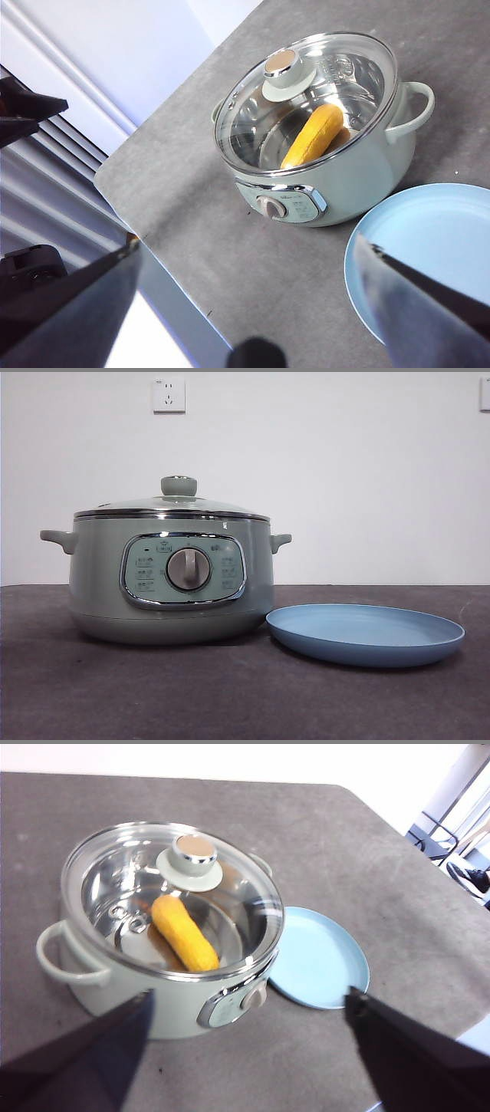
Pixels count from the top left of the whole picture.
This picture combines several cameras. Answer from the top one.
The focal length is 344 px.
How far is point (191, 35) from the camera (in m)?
1.535
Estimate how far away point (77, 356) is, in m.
0.090
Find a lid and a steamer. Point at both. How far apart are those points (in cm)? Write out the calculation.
Lid: at (306, 101), depth: about 52.3 cm
Steamer: at (322, 185), depth: about 38.2 cm
Difference across the image: about 12.7 cm
Depth difference = 52.3 - 38.2 = 14.1 cm
Straight-line distance = sqrt(difference across the image^2 + depth difference^2) = sqrt(12.7^2 + 14.1^2) = 19.0 cm
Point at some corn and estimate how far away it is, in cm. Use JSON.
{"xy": [311, 135], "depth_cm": 45.5}
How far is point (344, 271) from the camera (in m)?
0.393
